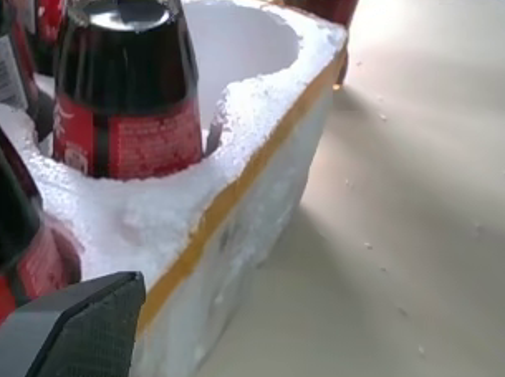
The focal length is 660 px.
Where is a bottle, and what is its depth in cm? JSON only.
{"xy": [128, 103], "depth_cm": 20.4}
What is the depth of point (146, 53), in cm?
19.9
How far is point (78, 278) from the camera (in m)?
0.18
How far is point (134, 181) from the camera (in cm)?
21.0
